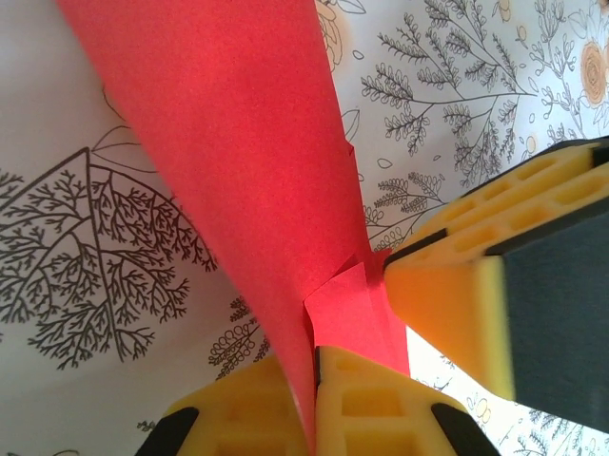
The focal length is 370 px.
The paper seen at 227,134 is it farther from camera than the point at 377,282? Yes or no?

No

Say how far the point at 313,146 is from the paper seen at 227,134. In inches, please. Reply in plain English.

The segment joining the point at 313,146 and the paper seen at 227,134 has a length of 1.0 in.

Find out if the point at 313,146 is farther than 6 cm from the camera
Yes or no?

Yes

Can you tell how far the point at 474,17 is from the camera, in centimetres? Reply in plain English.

The z-distance from the camera to the point at 474,17 is 15.9 cm.

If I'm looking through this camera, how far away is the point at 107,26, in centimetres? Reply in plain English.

Seen from the camera, the point at 107,26 lies at a depth of 7.9 cm.

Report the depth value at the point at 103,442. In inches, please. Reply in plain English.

From the lens, the point at 103,442 is about 3.2 in away.

